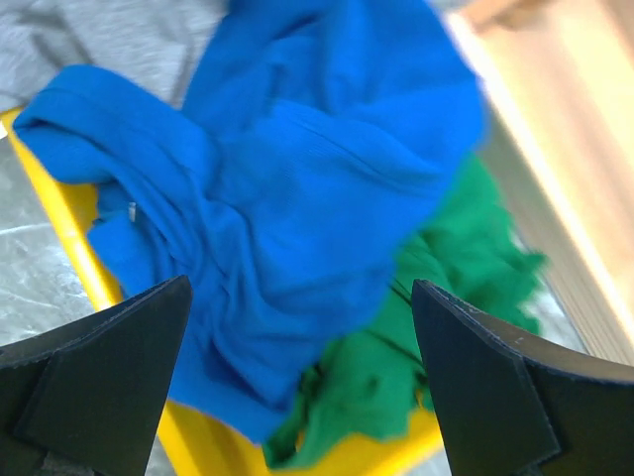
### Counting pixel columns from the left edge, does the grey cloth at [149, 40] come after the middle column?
No

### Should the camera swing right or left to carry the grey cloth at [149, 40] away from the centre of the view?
Right

